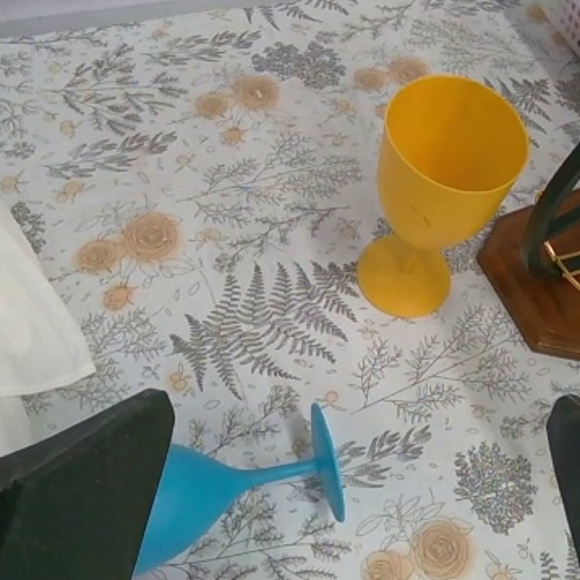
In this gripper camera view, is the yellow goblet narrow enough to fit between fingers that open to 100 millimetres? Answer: yes
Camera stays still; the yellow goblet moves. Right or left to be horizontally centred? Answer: left
